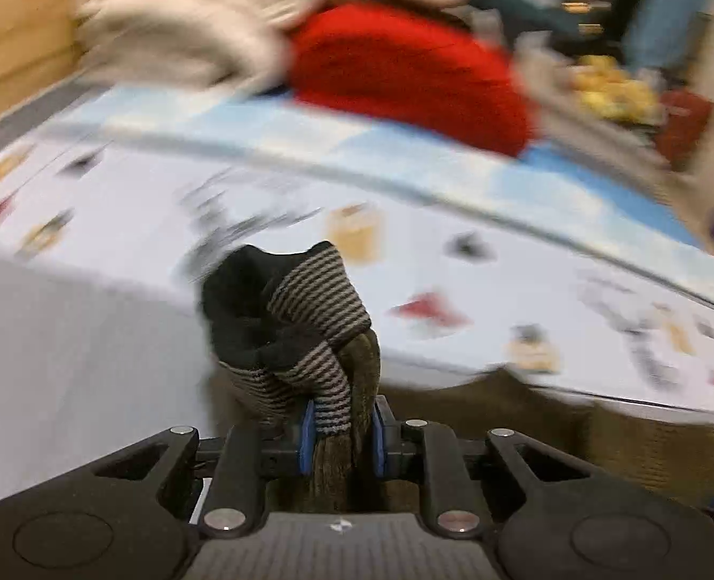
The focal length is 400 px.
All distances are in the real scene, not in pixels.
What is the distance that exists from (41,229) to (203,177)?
24.4 centimetres

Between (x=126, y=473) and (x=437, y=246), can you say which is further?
(x=437, y=246)

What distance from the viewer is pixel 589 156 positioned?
1196 mm

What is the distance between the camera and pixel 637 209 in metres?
0.952

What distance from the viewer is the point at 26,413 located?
0.236 m

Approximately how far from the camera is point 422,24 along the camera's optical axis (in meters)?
0.709

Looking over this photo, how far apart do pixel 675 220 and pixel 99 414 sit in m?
1.601

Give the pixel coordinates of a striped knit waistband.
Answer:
(318, 293)

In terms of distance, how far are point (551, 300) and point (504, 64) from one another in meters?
0.583

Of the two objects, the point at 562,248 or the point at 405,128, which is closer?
the point at 562,248

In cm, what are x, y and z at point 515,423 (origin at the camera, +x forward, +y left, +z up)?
(32.3, -14.4, -11.8)

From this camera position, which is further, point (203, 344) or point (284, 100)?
point (284, 100)

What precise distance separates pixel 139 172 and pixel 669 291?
1.023 meters

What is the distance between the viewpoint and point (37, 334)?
0.290m

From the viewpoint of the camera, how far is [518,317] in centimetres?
47.3

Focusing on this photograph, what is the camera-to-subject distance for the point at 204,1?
2.108 ft

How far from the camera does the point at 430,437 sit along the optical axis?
9.2 centimetres

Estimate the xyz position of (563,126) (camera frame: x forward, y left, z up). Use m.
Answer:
(1.215, -0.750, 0.598)
